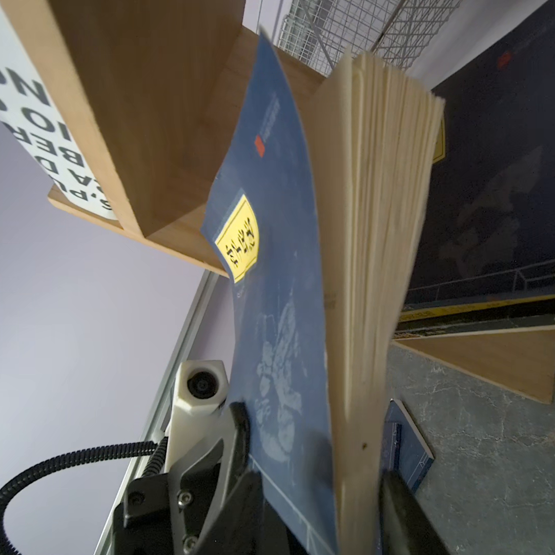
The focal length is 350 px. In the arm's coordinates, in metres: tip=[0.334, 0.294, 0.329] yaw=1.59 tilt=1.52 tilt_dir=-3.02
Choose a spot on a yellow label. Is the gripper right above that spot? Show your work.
Yellow label: pixel (237, 241)
Spot straight below the gripper: (316, 489)
Offset right in the image ≈ 0.008 m, after correcting for the viewing angle (in raw pixels, the point is left of the landing spot)
Offset up in the image ≈ 0.094 m
Image right, in the arm's axes = (cos(yaw), sin(yaw)) = (cos(1.59), sin(1.59)) = (-0.019, 1.000)
Image up, in the arm's axes = (-sin(yaw), cos(yaw)) = (-1.000, -0.019)
Move = offset right · image right + offset up · image up = 0.008 · (-0.019, 1.000) + 0.094 · (-1.000, -0.019) = (-0.094, 0.006) m
New position = tip + move = (0.334, 0.294) + (-0.094, 0.006) = (0.240, 0.300) m
Length of the move = √((-0.094)² + 0.006²) = 0.094 m
Lined up (within 0.02 m)? 0.094 ≥ 0.02, so no
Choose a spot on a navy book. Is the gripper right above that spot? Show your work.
Navy book: pixel (490, 239)
Spot straight below the gripper: (316, 489)
Offset right in the image ≈ 0.059 m
Offset up in the image ≈ 0.101 m
Image right, in the arm's axes = (cos(yaw), sin(yaw)) = (cos(1.59), sin(1.59)) = (-0.019, 1.000)
Image up, in the arm's axes = (-sin(yaw), cos(yaw)) = (-1.000, -0.019)
Move = offset right · image right + offset up · image up = 0.059 · (-0.019, 1.000) + 0.101 · (-1.000, -0.019) = (-0.102, 0.057) m
New position = tip + move = (0.334, 0.294) + (-0.102, 0.057) = (0.232, 0.351) m
Length of the move = √((-0.102)² + 0.057²) = 0.117 m
Lined up (within 0.02 m)? 0.117 ≥ 0.02, so no
